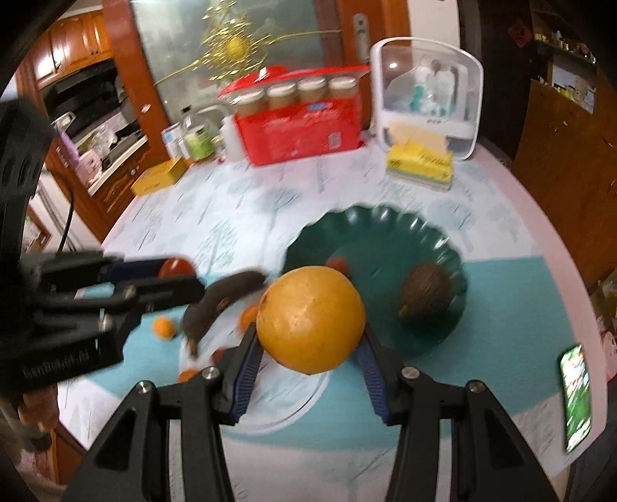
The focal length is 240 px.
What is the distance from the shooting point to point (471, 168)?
440 mm

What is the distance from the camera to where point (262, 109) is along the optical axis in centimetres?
42.1

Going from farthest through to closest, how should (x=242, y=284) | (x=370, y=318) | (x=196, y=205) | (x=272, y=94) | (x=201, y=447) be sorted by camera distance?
(x=196, y=205) > (x=272, y=94) > (x=242, y=284) > (x=370, y=318) > (x=201, y=447)

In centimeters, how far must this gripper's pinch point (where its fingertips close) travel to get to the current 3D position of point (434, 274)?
16.1

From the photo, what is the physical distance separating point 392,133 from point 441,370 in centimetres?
43.5

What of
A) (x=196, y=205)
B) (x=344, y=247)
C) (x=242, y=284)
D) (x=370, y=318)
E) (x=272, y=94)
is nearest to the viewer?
(x=370, y=318)

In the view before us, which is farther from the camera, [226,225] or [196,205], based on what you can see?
[196,205]

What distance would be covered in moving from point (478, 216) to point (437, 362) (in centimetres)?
28.7

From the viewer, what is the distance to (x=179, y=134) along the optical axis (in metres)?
0.604

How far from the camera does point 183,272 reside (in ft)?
0.420

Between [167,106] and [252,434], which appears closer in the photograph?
[252,434]

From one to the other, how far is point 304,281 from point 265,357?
194 mm

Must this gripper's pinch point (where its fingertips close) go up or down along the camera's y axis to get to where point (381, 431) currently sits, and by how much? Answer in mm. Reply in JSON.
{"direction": "down", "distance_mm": 133}

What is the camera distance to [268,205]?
0.438 meters

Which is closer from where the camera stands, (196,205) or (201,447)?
(201,447)

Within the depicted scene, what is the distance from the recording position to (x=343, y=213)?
0.356 metres

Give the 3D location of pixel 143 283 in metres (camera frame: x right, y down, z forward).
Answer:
(-0.081, 0.009, 0.094)

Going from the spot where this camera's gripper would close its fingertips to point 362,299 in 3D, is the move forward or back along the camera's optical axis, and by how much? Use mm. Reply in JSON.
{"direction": "forward", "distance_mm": 153}

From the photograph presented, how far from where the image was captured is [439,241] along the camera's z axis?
0.299 m

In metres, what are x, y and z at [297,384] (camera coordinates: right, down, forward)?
(-0.013, 0.130, 0.236)

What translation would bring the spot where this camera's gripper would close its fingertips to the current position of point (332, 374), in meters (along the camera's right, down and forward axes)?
(0.024, 0.082, 0.109)

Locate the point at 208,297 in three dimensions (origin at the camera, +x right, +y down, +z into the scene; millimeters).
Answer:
(-134, 43, 289)

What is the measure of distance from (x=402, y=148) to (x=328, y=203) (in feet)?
0.628

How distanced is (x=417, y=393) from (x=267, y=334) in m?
0.064

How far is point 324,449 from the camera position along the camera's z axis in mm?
187

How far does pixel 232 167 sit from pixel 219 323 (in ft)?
1.485

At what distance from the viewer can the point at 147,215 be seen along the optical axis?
1.690 feet
